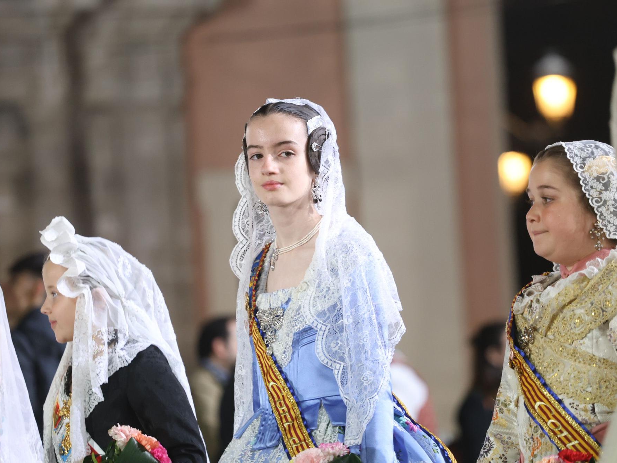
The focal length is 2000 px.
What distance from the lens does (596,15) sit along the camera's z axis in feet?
63.0

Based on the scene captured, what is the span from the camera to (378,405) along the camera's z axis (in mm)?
5687

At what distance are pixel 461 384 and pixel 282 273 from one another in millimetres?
11286

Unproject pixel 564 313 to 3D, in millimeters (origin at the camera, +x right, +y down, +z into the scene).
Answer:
(736, 235, 5753)

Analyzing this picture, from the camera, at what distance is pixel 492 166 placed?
17.6 m

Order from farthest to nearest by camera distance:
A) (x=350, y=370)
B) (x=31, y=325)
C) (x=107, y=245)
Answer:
(x=31, y=325)
(x=107, y=245)
(x=350, y=370)

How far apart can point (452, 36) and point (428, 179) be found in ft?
4.18

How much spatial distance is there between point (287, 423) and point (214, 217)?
12.1 m

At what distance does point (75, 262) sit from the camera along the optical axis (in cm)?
672

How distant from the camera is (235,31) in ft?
59.5

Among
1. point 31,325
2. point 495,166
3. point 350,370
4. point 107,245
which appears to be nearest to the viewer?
point 350,370

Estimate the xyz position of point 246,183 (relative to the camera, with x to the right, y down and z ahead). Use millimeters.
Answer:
(-210, -160, 6715)

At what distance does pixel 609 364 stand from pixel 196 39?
13.0m

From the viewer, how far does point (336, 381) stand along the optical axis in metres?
5.86

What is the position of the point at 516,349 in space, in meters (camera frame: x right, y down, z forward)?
(0.62, 0.35, 5.96)

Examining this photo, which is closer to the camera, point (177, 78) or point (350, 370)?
point (350, 370)

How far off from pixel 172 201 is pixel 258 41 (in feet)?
5.42

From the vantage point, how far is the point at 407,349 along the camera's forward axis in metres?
17.5

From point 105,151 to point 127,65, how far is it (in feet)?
2.69

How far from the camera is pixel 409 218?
17484 mm

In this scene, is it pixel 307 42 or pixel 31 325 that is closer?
pixel 31 325

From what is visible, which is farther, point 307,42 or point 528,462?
point 307,42

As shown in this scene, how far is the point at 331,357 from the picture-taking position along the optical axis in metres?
5.82
